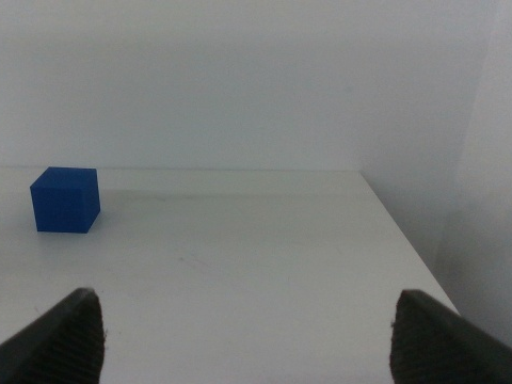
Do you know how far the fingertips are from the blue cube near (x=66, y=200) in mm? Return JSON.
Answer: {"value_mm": 396}
